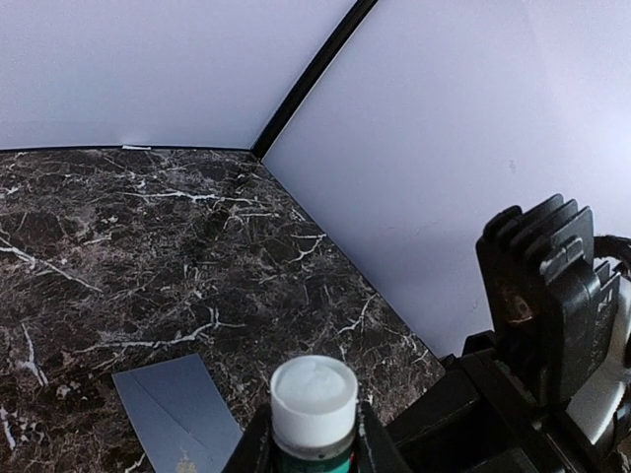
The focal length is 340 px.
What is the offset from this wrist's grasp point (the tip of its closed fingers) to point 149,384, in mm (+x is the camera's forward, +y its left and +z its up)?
(209, 165, -97)

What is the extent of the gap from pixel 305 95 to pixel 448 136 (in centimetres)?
37.8

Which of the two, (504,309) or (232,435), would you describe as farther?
(232,435)

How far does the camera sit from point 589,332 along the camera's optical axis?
0.183 feet

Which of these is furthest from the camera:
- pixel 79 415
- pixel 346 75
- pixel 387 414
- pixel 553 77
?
pixel 346 75

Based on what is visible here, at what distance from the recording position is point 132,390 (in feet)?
0.933

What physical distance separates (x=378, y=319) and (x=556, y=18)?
2.458 ft

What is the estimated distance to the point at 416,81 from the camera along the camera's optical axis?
0.669 m

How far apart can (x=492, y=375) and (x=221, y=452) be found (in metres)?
0.292

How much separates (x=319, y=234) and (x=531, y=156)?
0.488 metres

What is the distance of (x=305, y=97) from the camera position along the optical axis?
82.8 centimetres

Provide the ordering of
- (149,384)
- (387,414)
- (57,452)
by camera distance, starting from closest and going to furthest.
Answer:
(57,452)
(149,384)
(387,414)

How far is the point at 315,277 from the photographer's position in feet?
2.047

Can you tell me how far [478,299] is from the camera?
67.2 cm

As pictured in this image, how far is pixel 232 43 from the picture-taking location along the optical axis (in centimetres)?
57.4

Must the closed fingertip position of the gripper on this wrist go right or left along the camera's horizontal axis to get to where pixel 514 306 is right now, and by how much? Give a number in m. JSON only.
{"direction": "right", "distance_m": 0.054}

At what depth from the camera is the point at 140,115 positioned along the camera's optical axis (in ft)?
1.821

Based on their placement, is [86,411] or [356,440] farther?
[86,411]

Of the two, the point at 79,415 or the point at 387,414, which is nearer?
the point at 79,415

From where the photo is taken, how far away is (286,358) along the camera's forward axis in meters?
0.444

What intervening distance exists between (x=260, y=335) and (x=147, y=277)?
0.171 metres

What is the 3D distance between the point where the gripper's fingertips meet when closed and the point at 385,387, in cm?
47.6

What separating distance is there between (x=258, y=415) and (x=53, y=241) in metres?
0.395

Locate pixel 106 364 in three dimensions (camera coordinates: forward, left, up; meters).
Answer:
(0.290, 0.206, -0.129)

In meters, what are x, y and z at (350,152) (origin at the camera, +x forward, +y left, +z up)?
(0.786, -0.103, 0.205)

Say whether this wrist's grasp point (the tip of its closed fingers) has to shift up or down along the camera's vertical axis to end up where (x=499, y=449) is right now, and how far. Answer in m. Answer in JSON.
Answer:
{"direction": "down", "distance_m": 0.021}

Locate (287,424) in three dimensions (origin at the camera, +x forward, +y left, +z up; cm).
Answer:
(6.8, 0.4, -4.2)
